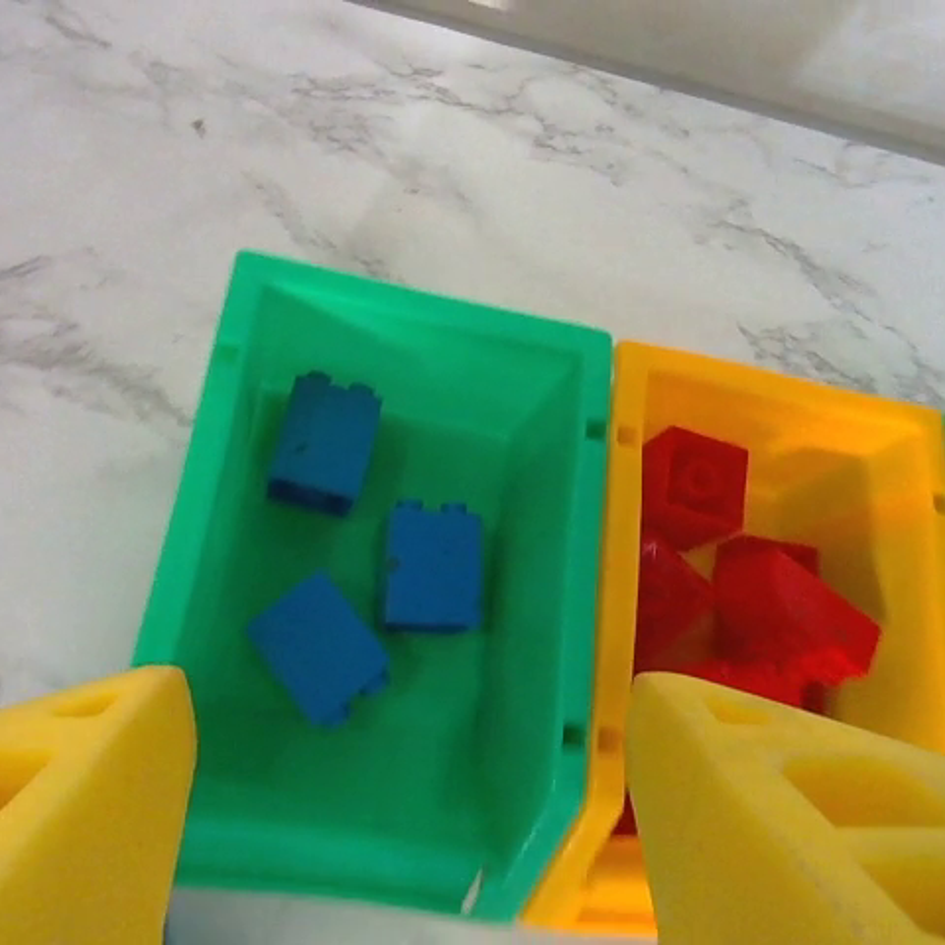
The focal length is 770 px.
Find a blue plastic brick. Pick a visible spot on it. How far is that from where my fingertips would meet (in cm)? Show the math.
Where the fingertips would meet: pixel (410, 709), depth ≈ 9.5 cm
Blue plastic brick: pixel (323, 654), depth ≈ 24.1 cm
Forward = object depth − fingertip depth = 24.1 − 9.5 = 14.6 cm
Right of the fingertips ≈ -2.6 cm
Down from the fingertips ≈ 2.8 cm
Distance = √(forward² + right² + down²) = √(14.6² + (-2.6)² + 2.8²) = 15.1 cm
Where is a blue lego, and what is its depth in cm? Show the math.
Location: (434, 589)
Opposite edges: (430, 630), (439, 508)
Span in pixels = √((439 − 430)² + (630 − 508)²) = 122 px
Real span ≈ 4.1 cm
Depth = focal length × real span ÷ span in pixels = 770 × 4.1 ÷ 122 = 25.9 cm
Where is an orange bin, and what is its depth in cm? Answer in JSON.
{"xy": [849, 467], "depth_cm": 28.0}
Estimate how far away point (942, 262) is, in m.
0.389
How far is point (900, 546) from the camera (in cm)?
25.5
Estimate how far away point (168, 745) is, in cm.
8.7
